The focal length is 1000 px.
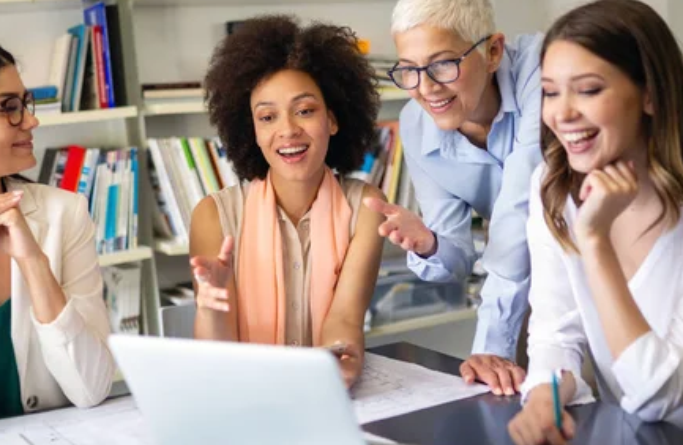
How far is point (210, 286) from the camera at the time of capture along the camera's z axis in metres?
1.77

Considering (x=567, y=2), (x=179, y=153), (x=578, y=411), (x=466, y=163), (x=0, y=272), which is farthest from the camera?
(x=567, y=2)

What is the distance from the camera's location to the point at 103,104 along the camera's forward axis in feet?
10.0

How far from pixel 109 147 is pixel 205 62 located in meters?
0.46

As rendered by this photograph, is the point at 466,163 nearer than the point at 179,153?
Yes

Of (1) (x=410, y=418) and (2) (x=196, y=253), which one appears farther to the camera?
(2) (x=196, y=253)

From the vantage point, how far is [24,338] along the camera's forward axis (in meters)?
1.86

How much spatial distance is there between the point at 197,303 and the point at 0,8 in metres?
1.65

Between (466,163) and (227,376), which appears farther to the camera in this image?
(466,163)

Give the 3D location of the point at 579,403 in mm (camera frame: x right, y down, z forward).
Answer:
(369, 281, 1578)

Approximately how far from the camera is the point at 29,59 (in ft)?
10.4

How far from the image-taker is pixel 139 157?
10.4 ft

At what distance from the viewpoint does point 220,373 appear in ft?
3.68

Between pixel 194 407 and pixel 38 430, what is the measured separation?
0.55 m

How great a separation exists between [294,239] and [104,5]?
4.16 ft

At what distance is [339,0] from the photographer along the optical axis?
11.9 feet

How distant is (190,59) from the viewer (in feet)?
11.1

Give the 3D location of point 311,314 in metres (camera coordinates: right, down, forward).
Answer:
(-0.07, 0.20, 2.17)

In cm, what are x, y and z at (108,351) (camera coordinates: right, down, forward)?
(-44, 24, 186)

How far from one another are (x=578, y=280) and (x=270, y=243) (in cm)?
75

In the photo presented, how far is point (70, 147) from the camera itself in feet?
10.1

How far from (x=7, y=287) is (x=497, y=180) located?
1.12 metres

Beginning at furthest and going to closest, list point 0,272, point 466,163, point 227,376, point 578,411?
point 466,163 → point 0,272 → point 578,411 → point 227,376
